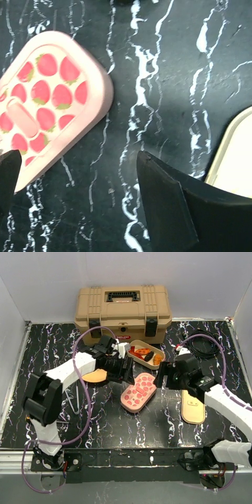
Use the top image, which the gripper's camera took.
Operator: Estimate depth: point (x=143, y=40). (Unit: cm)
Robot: approximately 24 centimetres
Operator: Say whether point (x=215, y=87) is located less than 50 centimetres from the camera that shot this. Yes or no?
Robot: yes
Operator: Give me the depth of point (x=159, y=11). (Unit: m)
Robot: approximately 0.24 metres
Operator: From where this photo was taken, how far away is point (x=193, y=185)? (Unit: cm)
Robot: approximately 9 centimetres
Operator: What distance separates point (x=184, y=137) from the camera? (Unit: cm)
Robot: approximately 25 centimetres
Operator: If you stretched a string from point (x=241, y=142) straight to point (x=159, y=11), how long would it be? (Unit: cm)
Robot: approximately 15 centimetres
